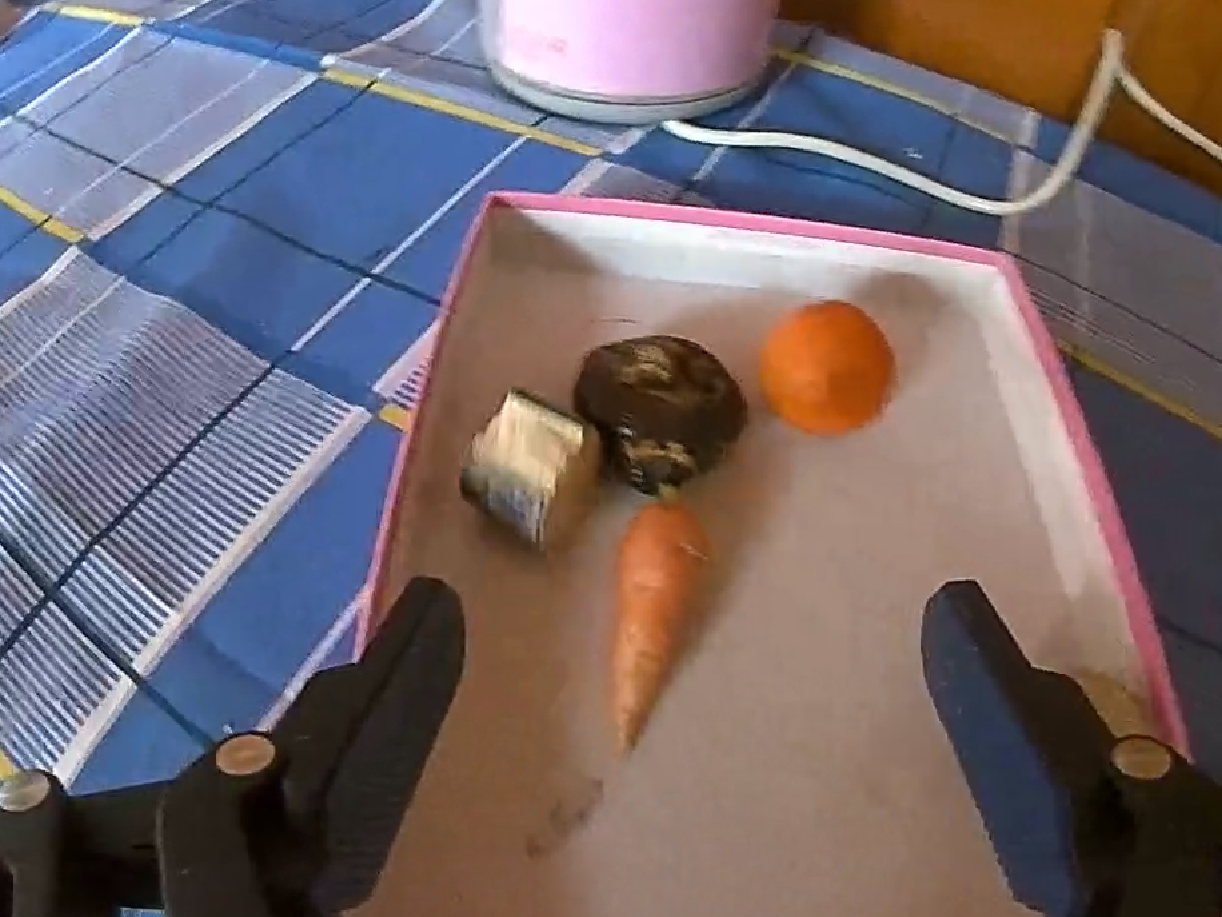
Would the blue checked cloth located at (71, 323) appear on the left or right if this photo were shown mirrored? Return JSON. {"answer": "right"}
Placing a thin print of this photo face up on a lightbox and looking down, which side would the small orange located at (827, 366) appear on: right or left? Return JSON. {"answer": "right"}
